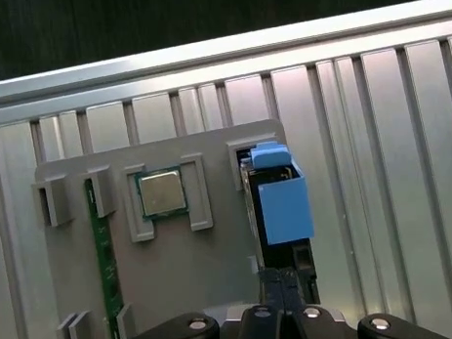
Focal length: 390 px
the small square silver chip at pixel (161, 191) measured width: 3 cm.
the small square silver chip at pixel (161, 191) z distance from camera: 30 cm.
